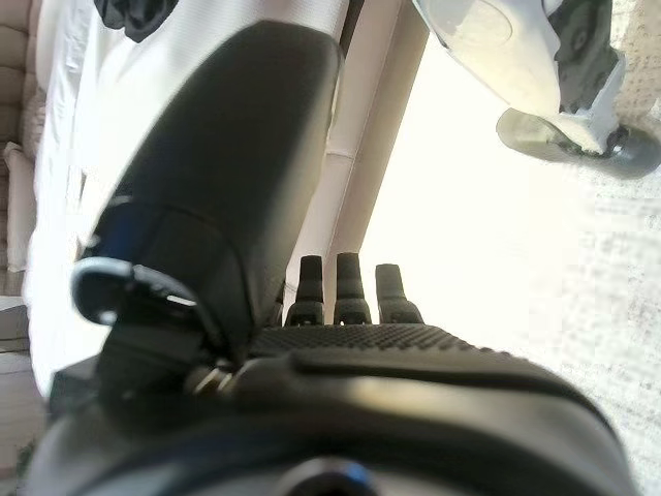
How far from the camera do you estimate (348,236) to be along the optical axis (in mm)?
512

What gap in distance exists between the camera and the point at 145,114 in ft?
1.56

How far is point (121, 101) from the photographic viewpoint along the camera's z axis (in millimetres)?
526

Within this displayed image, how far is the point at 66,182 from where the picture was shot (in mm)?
1049

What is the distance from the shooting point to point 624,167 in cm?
38.6

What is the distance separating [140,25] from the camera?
468mm

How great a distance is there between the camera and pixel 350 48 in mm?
446

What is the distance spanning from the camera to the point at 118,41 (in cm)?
59.0
